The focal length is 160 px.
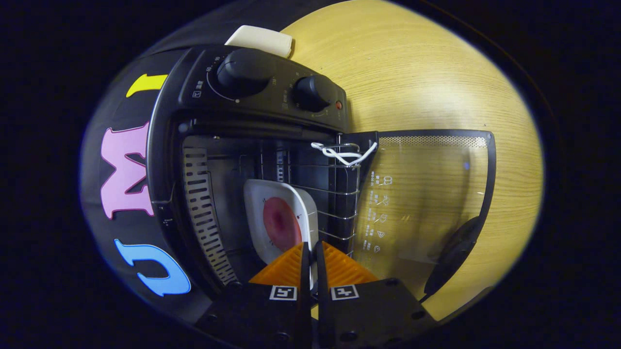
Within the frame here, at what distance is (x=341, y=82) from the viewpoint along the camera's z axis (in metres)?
0.19

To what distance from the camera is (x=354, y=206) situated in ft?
0.51

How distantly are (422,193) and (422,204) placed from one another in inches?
0.59

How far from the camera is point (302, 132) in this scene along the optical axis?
4.87 inches

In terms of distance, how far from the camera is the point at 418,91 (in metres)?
0.13

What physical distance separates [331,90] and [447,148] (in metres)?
0.14

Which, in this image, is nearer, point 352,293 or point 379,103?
point 352,293

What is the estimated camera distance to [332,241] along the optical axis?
17.5 centimetres

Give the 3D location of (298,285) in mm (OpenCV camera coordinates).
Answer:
(-9, 70, 73)

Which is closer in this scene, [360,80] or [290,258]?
[290,258]

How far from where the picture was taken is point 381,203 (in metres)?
0.18

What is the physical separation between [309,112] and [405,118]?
0.12 m

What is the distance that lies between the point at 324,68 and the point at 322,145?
18.5 centimetres

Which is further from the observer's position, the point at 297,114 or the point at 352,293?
the point at 297,114

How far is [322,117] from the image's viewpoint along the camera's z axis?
0.427 feet

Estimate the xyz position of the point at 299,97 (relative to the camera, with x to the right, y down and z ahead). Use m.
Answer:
(-0.012, -0.073, 0.105)

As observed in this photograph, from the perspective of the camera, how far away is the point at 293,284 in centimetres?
7.4
